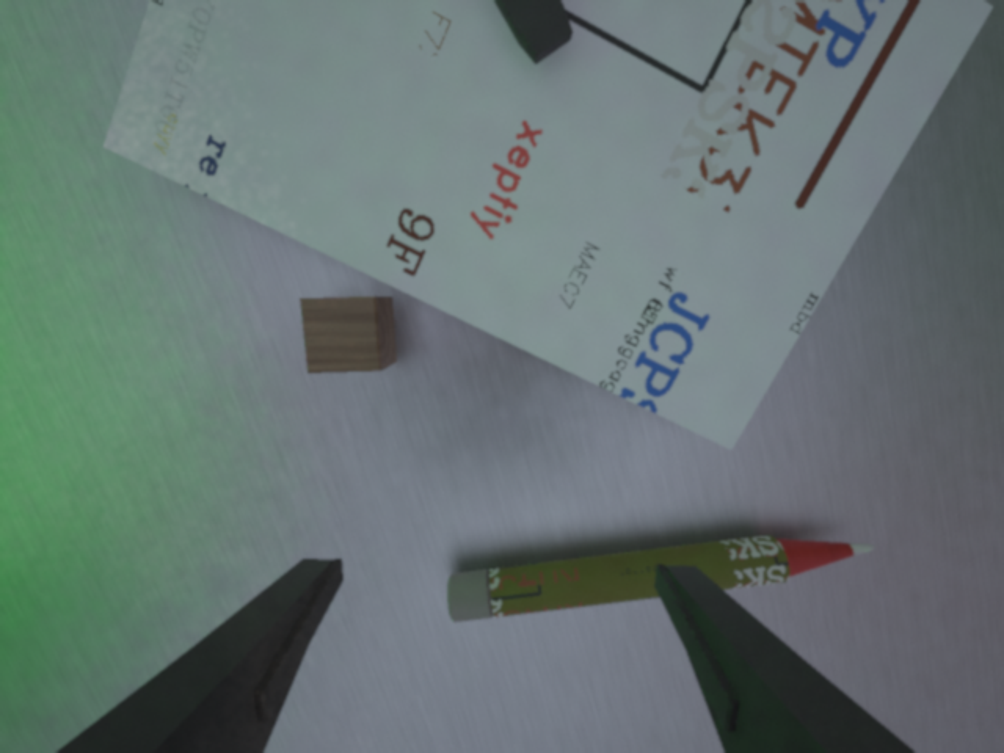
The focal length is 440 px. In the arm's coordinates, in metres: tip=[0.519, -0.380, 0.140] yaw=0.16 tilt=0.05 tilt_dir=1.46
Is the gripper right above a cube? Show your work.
Cube: pixel (349, 333)
Going straight down, the gripper lands at: (498, 477)
Gap right in the picture ~ -0.041 m
Gap up in the picture ~ 0.048 m
Picture right, in the arm's axes = (cos(yaw), sin(yaw)) = (cos(0.16), sin(0.16)) = (0.987, 0.159)
Picture up, in the arm's axes = (-sin(yaw), cos(yaw)) = (-0.159, 0.987)
Move = gap right * picture right + gap up * picture up = -0.041 * (0.987, 0.159) + 0.048 * (-0.159, 0.987) = (-0.048, 0.041) m
New position = tip + move = (0.519, -0.380) + (-0.048, 0.041) = (0.471, -0.339) m
Length of the move = sqrt((-0.048)**2 + 0.041**2) = 0.063 m
Lined up (within 0.02 m)? 0.063 >= 0.02, so no
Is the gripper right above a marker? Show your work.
Marker: pixel (634, 574)
Going straight down, the gripper lands at: (498, 477)
Gap right in the picture ~ 0.042 m
Gap up in the picture ~ -0.026 m
Picture right, in the arm's axes = (cos(yaw), sin(yaw)) = (cos(0.16), sin(0.16)) = (0.987, 0.159)
Picture up, in the arm's axes = (-sin(yaw), cos(yaw)) = (-0.159, 0.987)
Move = gap right * picture right + gap up * picture up = 0.042 * (0.987, 0.159) + (-0.026) * (-0.159, 0.987) = (0.046, -0.019) m
New position = tip + move = (0.519, -0.380) + (0.046, -0.019) = (0.565, -0.399) m
Length of the move = sqrt(0.046**2 + (-0.019)**2) = 0.050 m
Lined up (within 0.02 m)? 0.050 >= 0.02, so no
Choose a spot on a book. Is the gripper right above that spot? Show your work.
Book: pixel (565, 168)
Going straight down, the gripper lands at: (498, 477)
Gap right in the picture ~ 0.016 m
Gap up in the picture ~ 0.092 m
Picture right, in the arm's axes = (cos(yaw), sin(yaw)) = (cos(0.16), sin(0.16)) = (0.987, 0.159)
Picture up, in the arm's axes = (-sin(yaw), cos(yaw)) = (-0.159, 0.987)
Move = gap right * picture right + gap up * picture up = 0.016 * (0.987, 0.159) + 0.092 * (-0.159, 0.987) = (0.001, 0.093) m
New position = tip + move = (0.519, -0.380) + (0.001, 0.093) = (0.520, -0.287) m
Length of the move = sqrt(0.001**2 + 0.093**2) = 0.093 m
Lined up (within 0.02 m)? 0.093 >= 0.02, so no
